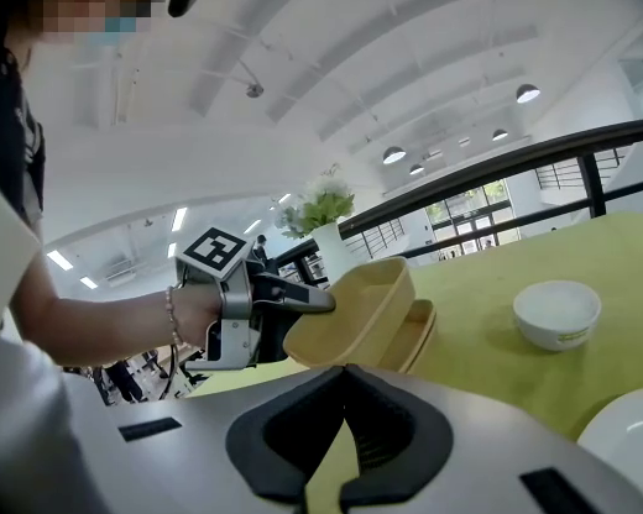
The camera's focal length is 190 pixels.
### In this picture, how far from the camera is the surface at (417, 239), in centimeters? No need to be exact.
~569 cm

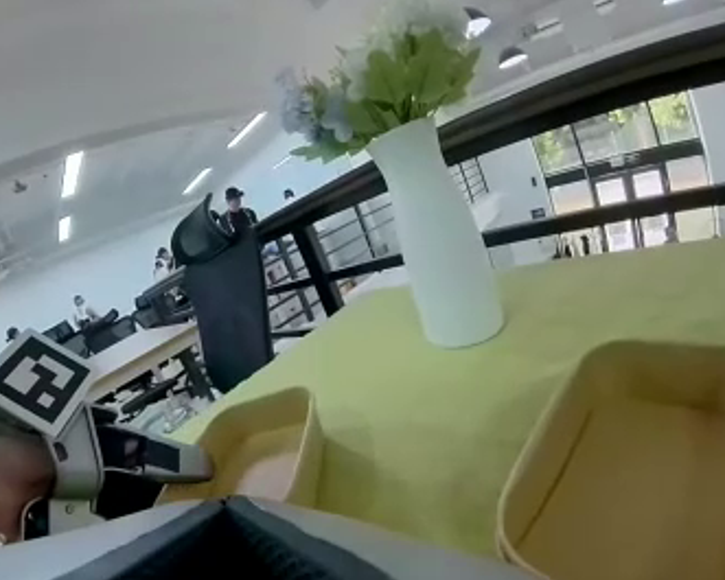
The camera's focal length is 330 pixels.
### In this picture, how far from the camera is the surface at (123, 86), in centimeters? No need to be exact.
~185 cm

